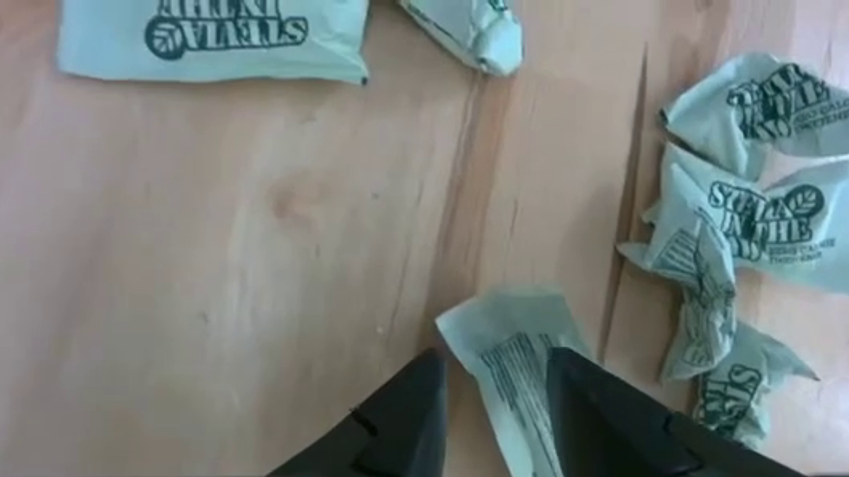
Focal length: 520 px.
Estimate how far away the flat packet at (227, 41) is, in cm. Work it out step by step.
Physical size ~ 6.0 cm
Edges: (58, 41), (361, 41)
Size in the image = 361 - 58 = 303 px
Distance from the camera = focal length * physical size / size in the image = 520 * 6.0 / 303 = 10.3 cm
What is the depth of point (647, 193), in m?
0.13
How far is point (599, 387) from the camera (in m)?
0.09
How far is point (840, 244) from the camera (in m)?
0.13
